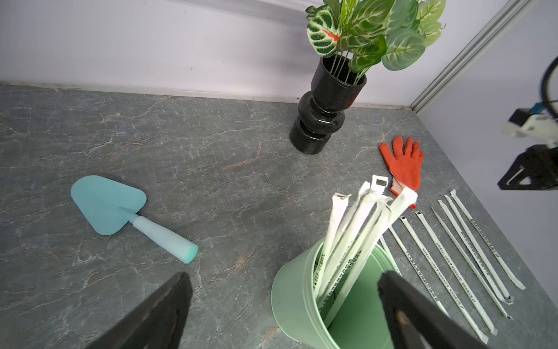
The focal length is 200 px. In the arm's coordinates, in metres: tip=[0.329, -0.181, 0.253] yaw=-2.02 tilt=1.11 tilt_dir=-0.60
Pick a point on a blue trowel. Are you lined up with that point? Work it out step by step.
Blue trowel: pixel (112, 205)
Where the gripper would land, going straight down: (235, 309)
Gap right in the picture ~ -0.200 m
Gap up in the picture ~ 0.122 m
Picture right, in the arm's axes = (cos(yaw), sin(yaw)) = (cos(-2.02), sin(-2.02)) = (-0.434, -0.901)
Picture up, in the arm's axes = (-sin(yaw), cos(yaw)) = (0.901, -0.434)
Move = gap right * picture right + gap up * picture up = -0.200 * (-0.434, -0.901) + 0.122 * (0.901, -0.434) = (0.197, 0.127) m
Goal = tip + move = (0.329, -0.181) + (0.197, 0.127) = (0.526, -0.054) m
Distance to move = sqrt(0.197**2 + 0.127**2) = 0.234 m
Lined up (within 0.02 m)? 0.234 >= 0.02, so no
